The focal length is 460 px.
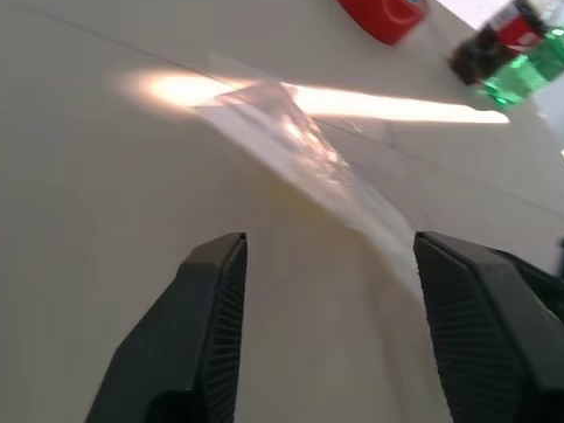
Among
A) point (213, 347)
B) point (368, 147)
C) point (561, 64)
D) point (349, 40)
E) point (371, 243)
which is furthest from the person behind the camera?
point (561, 64)

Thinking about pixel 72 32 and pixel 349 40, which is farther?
pixel 349 40

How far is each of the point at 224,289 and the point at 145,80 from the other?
0.645 ft

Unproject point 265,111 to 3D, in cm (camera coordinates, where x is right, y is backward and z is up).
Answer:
(-1.0, -29.1, 6.4)

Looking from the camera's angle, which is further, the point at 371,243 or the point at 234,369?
the point at 371,243

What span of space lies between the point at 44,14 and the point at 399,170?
0.266 metres

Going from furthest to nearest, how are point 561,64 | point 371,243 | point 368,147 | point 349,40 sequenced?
point 561,64, point 349,40, point 368,147, point 371,243

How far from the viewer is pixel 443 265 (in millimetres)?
86

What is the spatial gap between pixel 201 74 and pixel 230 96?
0.070 ft

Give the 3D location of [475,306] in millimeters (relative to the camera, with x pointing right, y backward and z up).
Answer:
(30, -71, -15)

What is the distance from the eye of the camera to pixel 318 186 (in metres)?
0.283

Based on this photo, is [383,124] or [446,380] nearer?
[446,380]

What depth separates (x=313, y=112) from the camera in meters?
0.329

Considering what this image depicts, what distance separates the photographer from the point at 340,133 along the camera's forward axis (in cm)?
33.9

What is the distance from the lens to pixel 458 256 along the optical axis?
81 mm

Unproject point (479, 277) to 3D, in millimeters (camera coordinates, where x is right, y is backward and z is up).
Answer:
(32, -73, -11)

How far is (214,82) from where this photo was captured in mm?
276

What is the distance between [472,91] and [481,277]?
2.045 feet

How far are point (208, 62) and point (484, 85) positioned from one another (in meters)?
0.516

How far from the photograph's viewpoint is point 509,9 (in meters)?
0.554

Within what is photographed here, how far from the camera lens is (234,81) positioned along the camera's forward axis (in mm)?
288

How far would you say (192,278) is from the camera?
7.6cm

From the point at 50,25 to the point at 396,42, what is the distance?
394 millimetres
